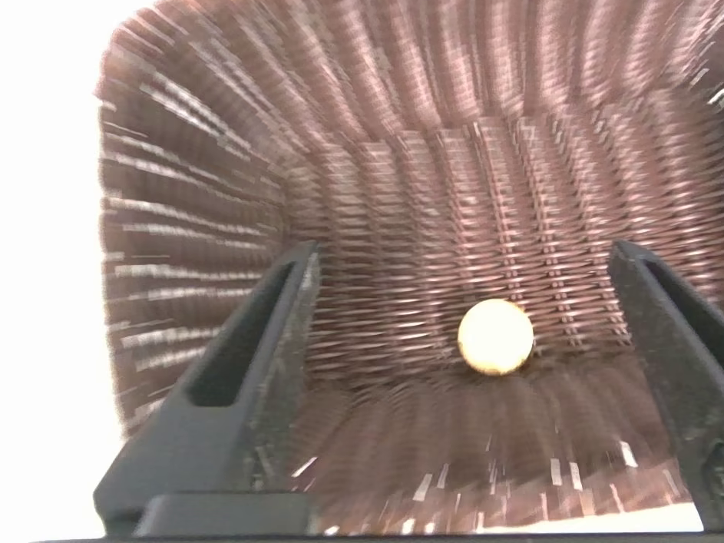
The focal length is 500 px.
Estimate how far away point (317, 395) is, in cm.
26.3
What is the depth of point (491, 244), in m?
0.272
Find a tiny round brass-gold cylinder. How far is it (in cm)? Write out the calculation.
Location: (495, 336)
Endpoints: (457, 337), (534, 337)
Size in pixels = 534 - 457 = 77 px
Real size ~ 3.9 cm
Depth = focal length * real size / size in pixels = 500 * 3.9 / 77 = 25.3 cm
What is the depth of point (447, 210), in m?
0.276
